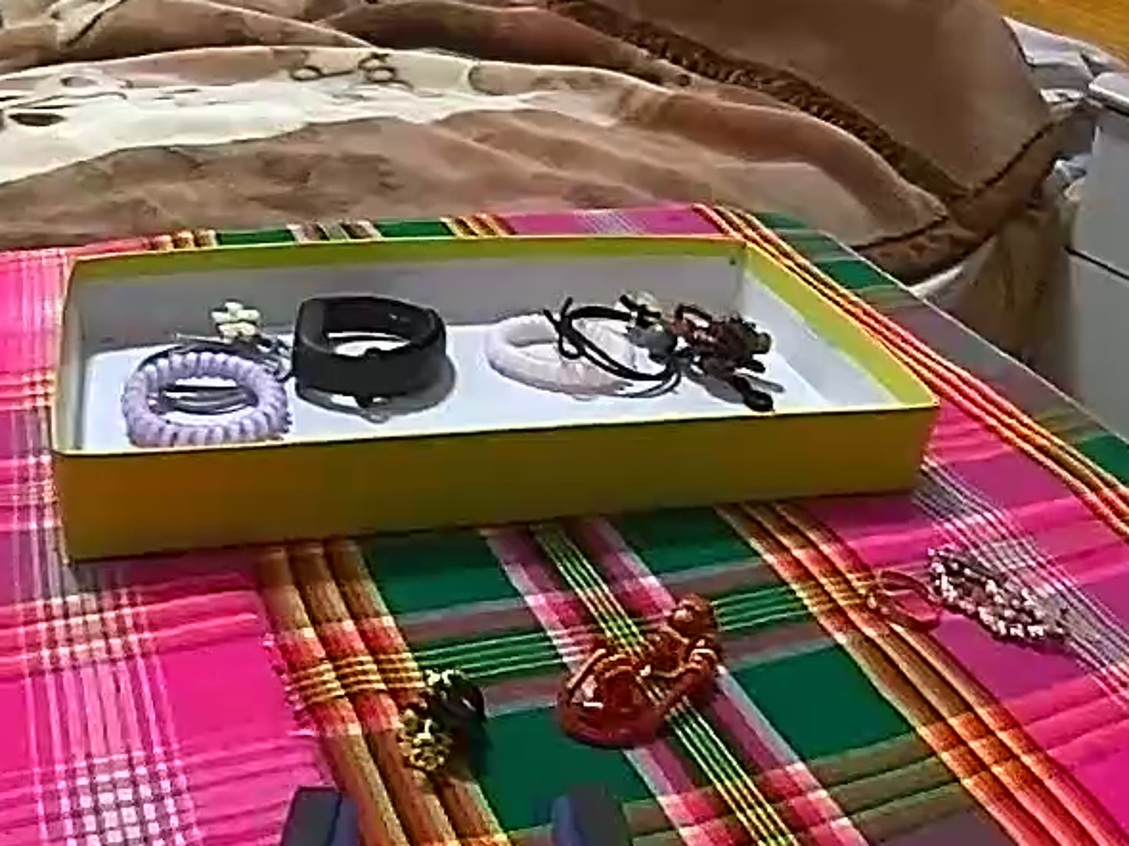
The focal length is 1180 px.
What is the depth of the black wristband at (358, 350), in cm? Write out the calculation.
Actual size ~ 5.2 cm
Edge pixels: (293, 350), (444, 350)
Size in the image = 444 - 293 = 151 px
Depth = focal length * actual size / size in the image = 1180 * 5.2 / 151 = 40.6 cm
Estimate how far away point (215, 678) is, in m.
0.281
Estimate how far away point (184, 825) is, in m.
0.242
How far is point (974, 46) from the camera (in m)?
0.923
